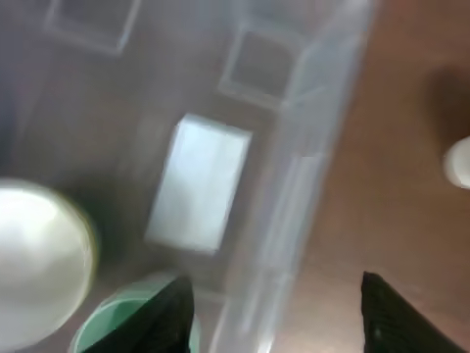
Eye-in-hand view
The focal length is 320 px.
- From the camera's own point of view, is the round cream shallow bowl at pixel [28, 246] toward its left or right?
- Left.
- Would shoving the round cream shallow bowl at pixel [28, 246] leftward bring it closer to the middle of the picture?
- No.
